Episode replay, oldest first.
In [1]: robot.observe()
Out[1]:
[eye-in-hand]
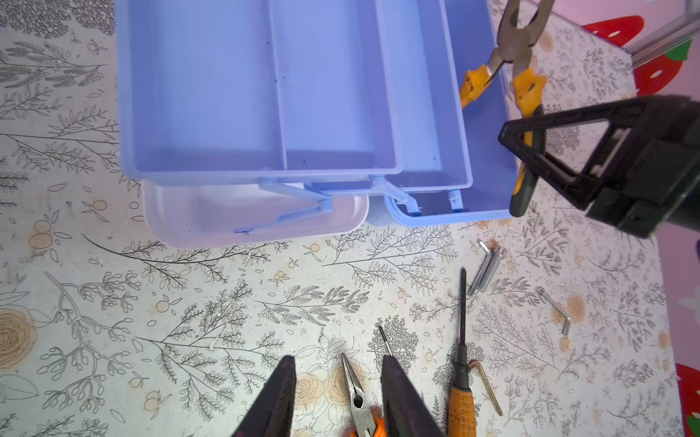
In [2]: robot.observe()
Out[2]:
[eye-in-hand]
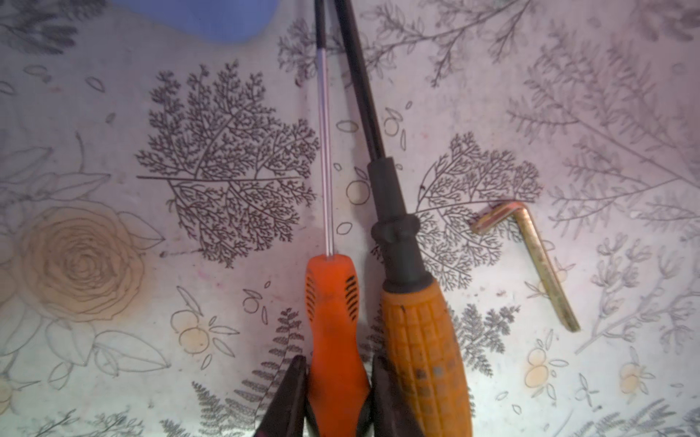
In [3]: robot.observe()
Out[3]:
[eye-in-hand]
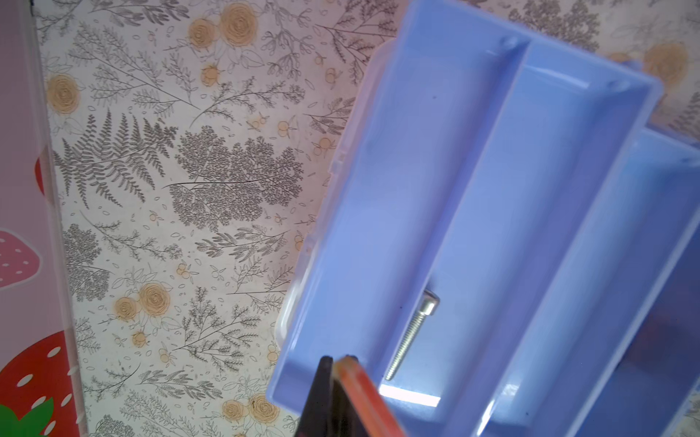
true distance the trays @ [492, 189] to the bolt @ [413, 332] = 92 millimeters
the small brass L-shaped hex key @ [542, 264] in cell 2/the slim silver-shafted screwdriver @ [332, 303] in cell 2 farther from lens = The small brass L-shaped hex key
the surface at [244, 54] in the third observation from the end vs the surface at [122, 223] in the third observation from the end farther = The surface at [122, 223] in the third observation from the end
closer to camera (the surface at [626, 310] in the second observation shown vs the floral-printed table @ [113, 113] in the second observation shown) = The floral-printed table @ [113, 113] in the second observation shown
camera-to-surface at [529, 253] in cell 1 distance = 341 millimeters
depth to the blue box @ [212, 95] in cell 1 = 121 millimeters
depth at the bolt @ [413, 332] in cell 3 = 149 millimeters
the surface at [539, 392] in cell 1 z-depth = 318 millimeters
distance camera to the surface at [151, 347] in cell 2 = 91 millimeters
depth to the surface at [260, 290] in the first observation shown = 226 millimeters
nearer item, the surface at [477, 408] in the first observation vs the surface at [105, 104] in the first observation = The surface at [105, 104] in the first observation
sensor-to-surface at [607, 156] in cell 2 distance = 106 millimeters
